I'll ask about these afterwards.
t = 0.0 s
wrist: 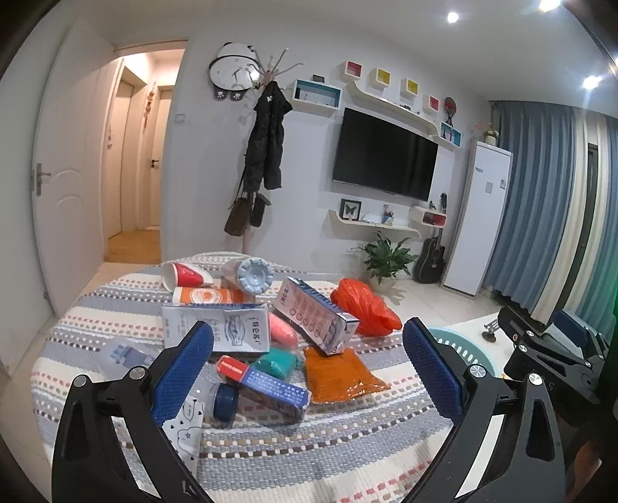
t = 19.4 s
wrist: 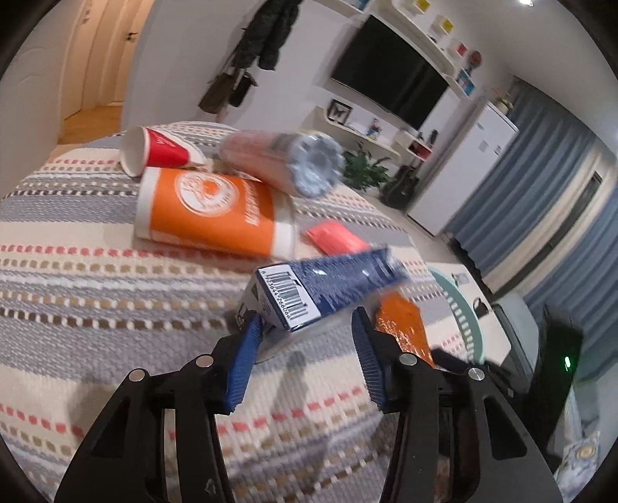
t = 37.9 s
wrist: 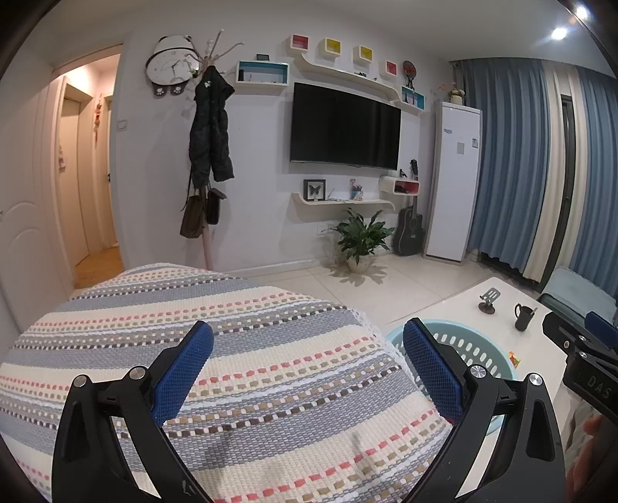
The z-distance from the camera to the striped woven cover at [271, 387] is 0.21 meters.
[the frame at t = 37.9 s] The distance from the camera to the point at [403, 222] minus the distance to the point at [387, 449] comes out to 2.23 meters.
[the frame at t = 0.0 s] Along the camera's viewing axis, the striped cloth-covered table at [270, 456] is 0.16 meters out.
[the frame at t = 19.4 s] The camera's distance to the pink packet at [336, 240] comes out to 0.24 meters.
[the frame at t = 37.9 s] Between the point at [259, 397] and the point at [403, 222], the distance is 2.48 meters.
